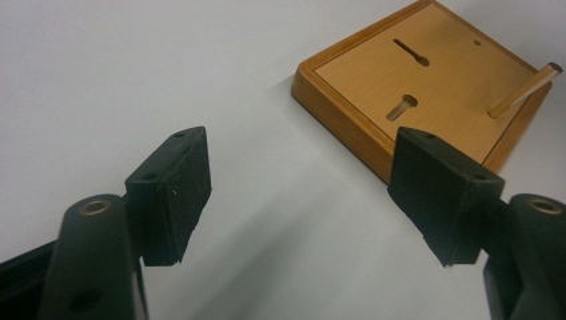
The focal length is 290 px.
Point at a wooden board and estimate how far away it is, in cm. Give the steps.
Position in the image: (354, 80)
Edge pixels: (341, 43), (506, 156)
Span in the image = √((506 - 341)² + (156 - 43)²) = 200 px
Real span ≈ 12.4 cm
Depth = focal length · real span / span in the image = 290 · 12.4 / 200 = 18.0 cm
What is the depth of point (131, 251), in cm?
5.9
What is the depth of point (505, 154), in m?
0.174
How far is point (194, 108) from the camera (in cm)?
16.7
